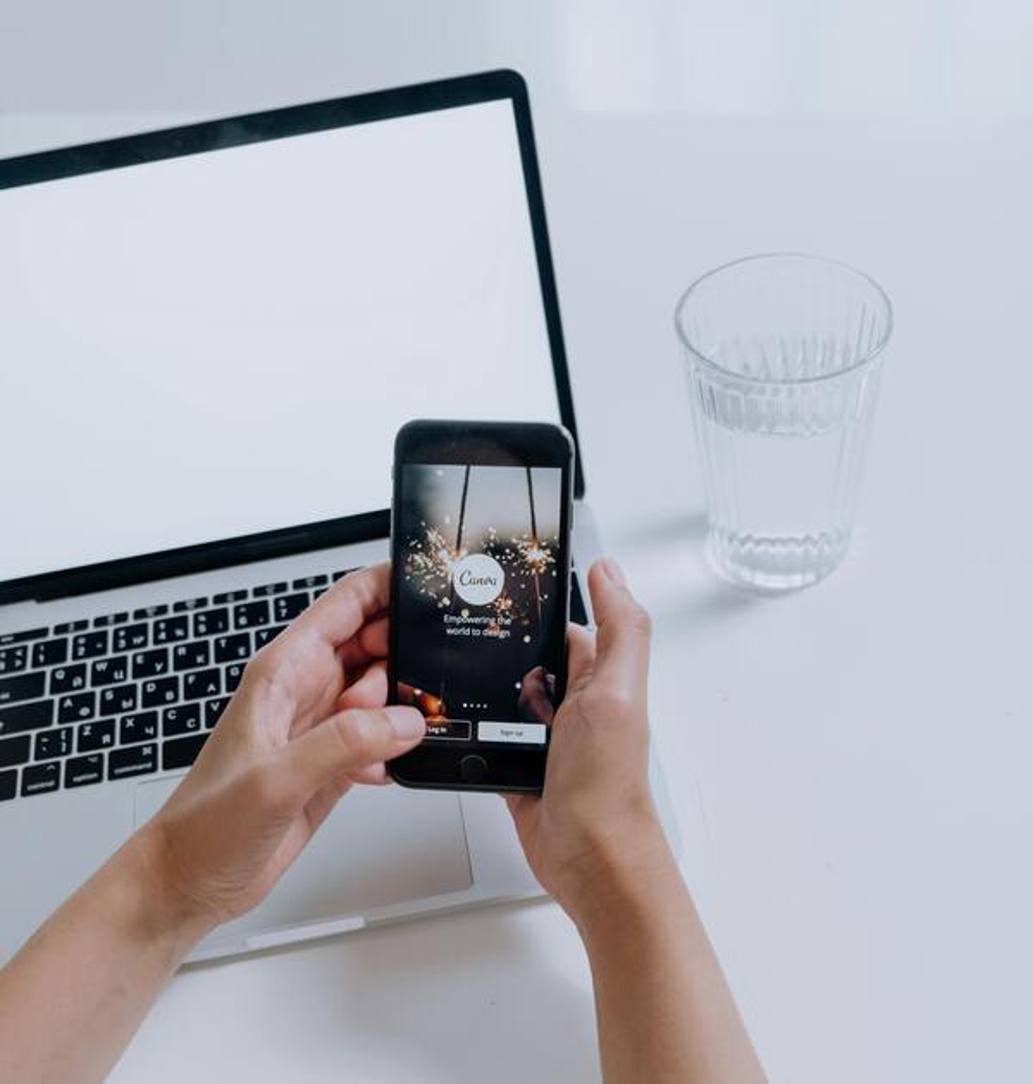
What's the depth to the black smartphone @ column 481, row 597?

Estimated at 75.4 cm.

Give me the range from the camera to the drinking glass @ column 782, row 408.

79.9 cm, roughly.

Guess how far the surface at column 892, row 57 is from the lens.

Estimated at 104.7 cm.

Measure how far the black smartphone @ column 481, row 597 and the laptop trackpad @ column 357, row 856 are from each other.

About 11.3 cm, straight-line.

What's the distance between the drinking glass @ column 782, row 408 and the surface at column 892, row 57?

33.1 cm or so.

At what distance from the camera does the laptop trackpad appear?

Close to 77.5 cm.

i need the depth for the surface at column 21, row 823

The depth is 79.5 cm.

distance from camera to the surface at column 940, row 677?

Its depth is about 81.2 cm.

